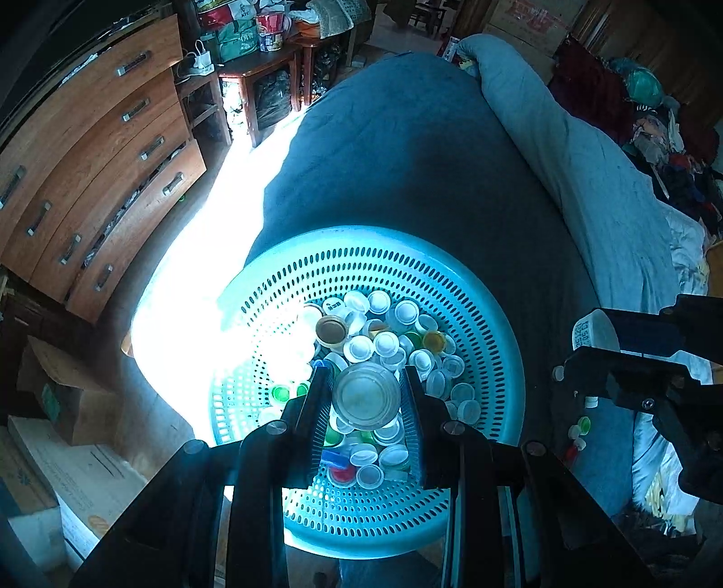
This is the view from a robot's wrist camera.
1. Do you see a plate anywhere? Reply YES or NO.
NO
